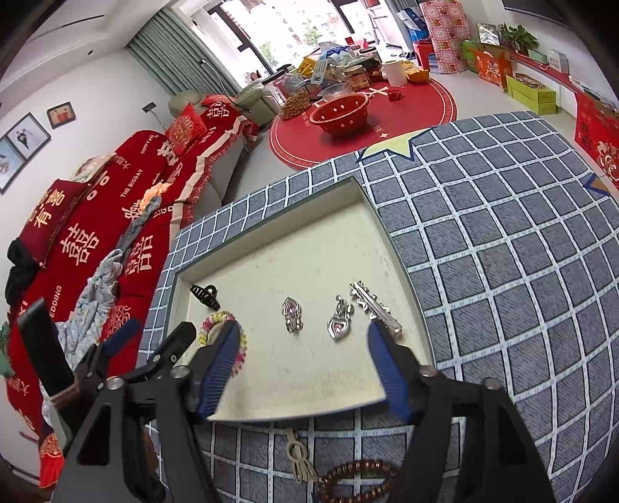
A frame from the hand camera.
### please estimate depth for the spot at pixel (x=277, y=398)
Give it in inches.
~7.3 in

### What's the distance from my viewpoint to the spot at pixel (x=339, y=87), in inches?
~29.7 in

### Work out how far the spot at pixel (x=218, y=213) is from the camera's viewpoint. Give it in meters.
~0.426 m

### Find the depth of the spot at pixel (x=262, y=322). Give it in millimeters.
~238 mm

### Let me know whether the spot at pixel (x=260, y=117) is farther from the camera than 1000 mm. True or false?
true

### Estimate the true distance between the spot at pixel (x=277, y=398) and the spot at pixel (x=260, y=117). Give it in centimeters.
~244.8 cm

